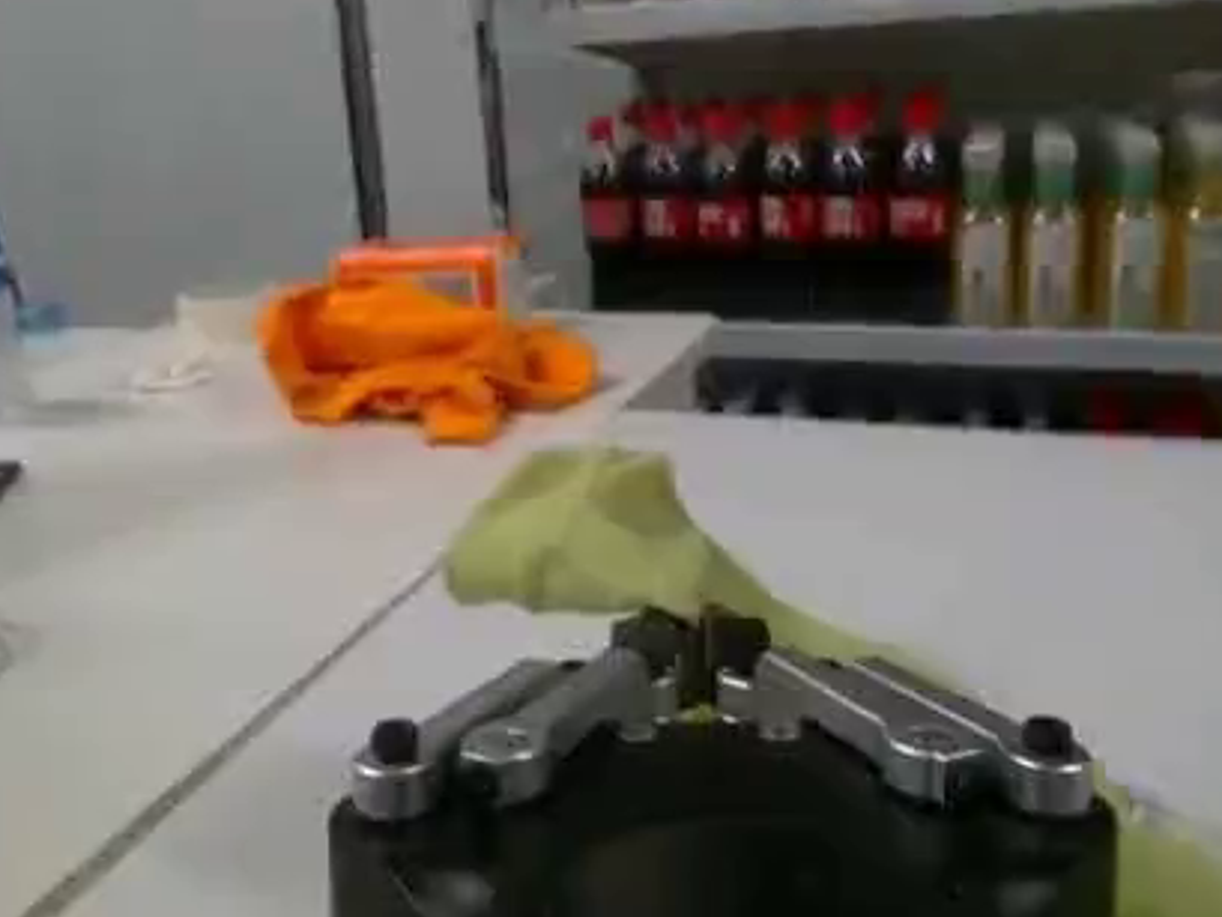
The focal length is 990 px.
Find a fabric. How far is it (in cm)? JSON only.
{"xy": [377, 350], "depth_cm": 71.2}
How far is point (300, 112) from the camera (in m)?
1.997
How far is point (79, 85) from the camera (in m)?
2.119
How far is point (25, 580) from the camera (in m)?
0.458
